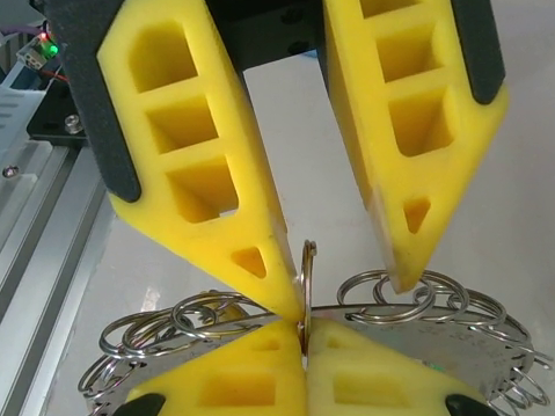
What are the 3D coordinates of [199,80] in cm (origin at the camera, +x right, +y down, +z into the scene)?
(-1.3, -2.2, 7.8)

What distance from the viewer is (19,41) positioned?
38.5 centimetres

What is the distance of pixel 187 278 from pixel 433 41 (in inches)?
8.22

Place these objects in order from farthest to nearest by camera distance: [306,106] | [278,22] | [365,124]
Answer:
1. [306,106]
2. [278,22]
3. [365,124]

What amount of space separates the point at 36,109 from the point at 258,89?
161mm

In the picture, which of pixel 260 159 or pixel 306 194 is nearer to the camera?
pixel 260 159

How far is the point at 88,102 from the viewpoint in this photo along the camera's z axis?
0.261ft

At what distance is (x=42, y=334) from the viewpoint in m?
0.245

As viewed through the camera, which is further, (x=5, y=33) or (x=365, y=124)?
(x=5, y=33)

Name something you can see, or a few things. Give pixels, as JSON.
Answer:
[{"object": "keyring", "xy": [458, 344]}]

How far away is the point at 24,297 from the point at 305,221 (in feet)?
0.530

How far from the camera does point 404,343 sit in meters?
0.118

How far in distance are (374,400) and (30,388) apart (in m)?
0.214

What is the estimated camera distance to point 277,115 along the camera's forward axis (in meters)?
0.332

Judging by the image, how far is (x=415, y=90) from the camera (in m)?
0.076

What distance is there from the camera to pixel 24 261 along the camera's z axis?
27.0cm

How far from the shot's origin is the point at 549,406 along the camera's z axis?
0.214 m

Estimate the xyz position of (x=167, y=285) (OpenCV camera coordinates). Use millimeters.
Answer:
(-60, 43, 257)
